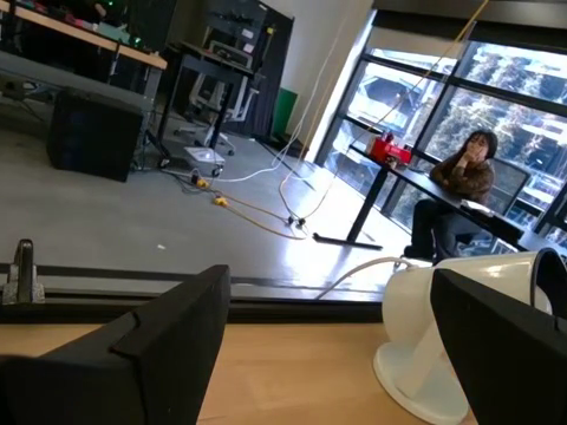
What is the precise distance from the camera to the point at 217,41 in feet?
10.058

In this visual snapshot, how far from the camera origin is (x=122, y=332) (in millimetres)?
67

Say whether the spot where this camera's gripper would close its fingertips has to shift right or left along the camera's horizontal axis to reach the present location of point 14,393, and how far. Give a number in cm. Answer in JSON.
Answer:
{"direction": "left", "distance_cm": 3.9}

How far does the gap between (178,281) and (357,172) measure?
10.681 feet

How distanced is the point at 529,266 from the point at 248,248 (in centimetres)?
220.5

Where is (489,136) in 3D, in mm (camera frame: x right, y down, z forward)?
(1750, -646, 3184)

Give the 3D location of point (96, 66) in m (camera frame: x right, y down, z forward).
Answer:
(-1.261, -0.984, 2.608)

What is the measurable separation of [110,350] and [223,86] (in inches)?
132.28

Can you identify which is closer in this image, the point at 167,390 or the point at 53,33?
the point at 167,390

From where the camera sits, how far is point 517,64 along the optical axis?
11.470 feet

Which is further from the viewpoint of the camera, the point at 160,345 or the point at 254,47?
the point at 254,47

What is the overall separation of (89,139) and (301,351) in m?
2.449

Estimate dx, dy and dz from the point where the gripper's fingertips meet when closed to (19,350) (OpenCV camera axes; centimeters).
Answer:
(-19.6, 7.5, 15.8)

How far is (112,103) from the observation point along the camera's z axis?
2.436 meters

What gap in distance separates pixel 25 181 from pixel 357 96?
4.018 meters

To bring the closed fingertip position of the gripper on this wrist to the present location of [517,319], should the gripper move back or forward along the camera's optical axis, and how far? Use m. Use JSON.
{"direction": "back", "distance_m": 0.038}

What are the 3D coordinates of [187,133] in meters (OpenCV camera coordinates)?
(-0.895, -0.733, 3.602)

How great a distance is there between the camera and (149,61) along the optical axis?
95.67 inches

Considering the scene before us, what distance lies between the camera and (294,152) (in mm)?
5310

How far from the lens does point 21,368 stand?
38 millimetres

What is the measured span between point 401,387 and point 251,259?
199.6 centimetres

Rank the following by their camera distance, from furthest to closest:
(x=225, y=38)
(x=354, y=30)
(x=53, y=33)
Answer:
1. (x=354, y=30)
2. (x=225, y=38)
3. (x=53, y=33)

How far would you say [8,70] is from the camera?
7.526 ft

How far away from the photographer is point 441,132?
407.7cm

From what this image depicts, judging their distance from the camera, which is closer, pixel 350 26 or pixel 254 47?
pixel 254 47

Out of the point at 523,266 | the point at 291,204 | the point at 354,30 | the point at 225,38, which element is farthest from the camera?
the point at 354,30

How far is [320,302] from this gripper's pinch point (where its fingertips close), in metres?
0.351
